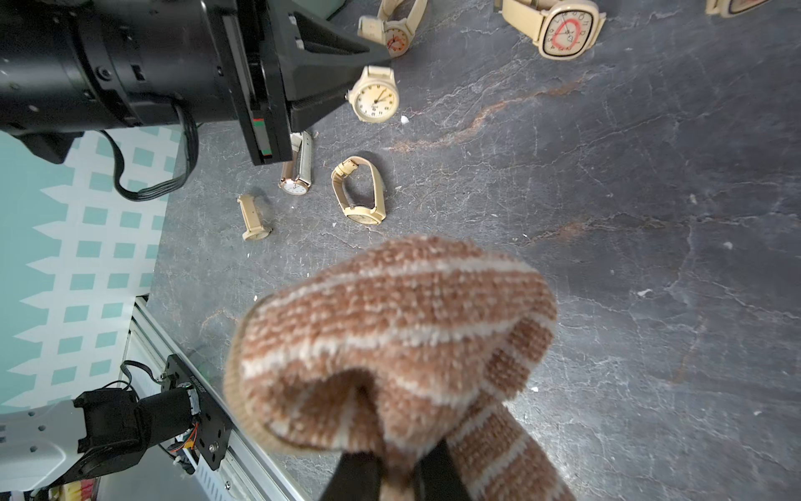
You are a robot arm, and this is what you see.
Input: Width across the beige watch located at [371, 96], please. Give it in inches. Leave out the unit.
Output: 1.2
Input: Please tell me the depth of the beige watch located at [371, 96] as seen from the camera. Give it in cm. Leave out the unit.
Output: 18.3
